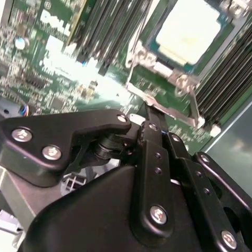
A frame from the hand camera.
> Distance from camera: which is greater, the point at x=165, y=179 or the point at x=248, y=36? Reply in plain English.
I'd go with the point at x=248, y=36.
> Out of the point at x=237, y=170 and the point at x=39, y=120, which is closer in? Reply in plain English.
The point at x=39, y=120 is nearer.
> What's the camera's distance to the point at x=43, y=12? Reply in plain English.
It's roughly 6.9 in from the lens.
> Out of the point at x=41, y=120 and the cpu near x=187, y=29, which one is the farther away? Reply in plain English.
The cpu near x=187, y=29 is the more distant one.
> Give me the depth of the point at x=236, y=45. Reply in plain English.
Around 7.1 in.
